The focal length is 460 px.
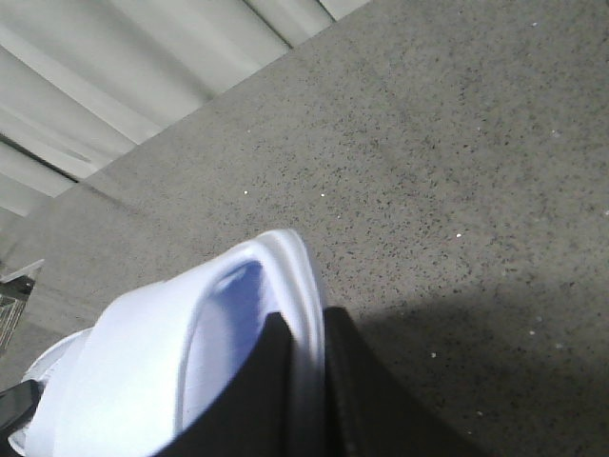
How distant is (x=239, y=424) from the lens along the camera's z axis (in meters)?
0.069

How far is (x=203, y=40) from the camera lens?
0.658 metres

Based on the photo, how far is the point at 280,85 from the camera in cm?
61.3

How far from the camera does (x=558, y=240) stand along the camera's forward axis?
28.2 centimetres

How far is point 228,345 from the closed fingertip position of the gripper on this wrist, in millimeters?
47

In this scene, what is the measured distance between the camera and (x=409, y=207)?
369mm

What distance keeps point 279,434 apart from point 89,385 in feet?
0.397

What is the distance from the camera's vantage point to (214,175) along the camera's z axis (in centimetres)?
61.2

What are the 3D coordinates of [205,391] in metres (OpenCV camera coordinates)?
(-0.032, 0.054, 0.146)

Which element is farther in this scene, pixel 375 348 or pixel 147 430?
pixel 375 348

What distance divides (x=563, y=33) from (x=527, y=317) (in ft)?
0.729

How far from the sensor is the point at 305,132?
51.8 cm

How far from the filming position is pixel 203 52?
0.679 meters

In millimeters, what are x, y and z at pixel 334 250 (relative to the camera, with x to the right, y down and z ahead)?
(23, 28, 400)

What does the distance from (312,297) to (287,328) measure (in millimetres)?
12

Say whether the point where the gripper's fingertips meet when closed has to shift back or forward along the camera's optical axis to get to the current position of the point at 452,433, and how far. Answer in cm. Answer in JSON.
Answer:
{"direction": "back", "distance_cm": 5.2}

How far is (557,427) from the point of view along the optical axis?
23.6 centimetres

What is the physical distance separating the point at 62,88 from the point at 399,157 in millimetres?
608

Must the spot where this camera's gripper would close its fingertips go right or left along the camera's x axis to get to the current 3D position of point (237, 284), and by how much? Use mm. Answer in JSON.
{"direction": "left", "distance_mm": 24}

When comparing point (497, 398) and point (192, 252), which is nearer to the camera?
point (497, 398)

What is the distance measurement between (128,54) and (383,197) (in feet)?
1.636

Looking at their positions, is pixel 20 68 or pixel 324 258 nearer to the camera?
pixel 324 258

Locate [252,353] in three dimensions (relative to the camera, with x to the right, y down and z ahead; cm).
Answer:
(-1.1, 2.7, 9.2)

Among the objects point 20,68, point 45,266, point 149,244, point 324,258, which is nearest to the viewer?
point 324,258

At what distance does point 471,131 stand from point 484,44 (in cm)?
9.3

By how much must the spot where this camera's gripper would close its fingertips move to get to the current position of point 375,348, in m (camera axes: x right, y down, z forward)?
(0.047, 0.060, 0.210)

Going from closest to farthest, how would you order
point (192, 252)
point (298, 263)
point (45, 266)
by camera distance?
point (298, 263) → point (192, 252) → point (45, 266)
